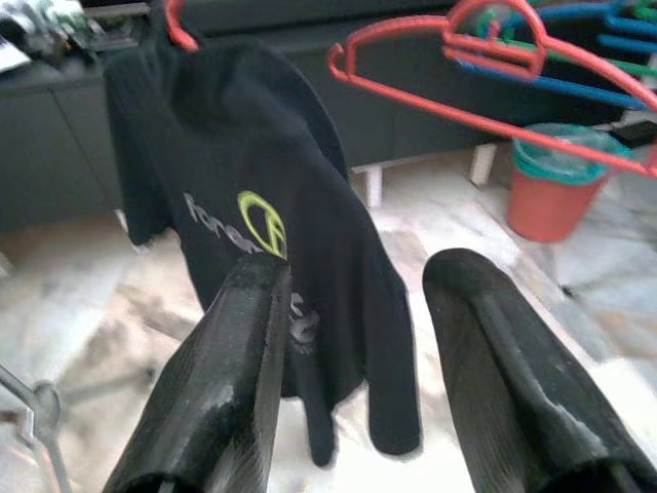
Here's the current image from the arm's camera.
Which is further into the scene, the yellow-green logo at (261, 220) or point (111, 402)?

point (111, 402)

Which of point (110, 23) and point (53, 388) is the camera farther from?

point (110, 23)

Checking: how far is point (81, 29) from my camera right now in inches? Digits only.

40.5

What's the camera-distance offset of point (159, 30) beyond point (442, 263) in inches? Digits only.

8.4

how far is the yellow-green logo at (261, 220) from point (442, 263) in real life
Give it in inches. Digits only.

10.6

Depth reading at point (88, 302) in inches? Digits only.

42.6

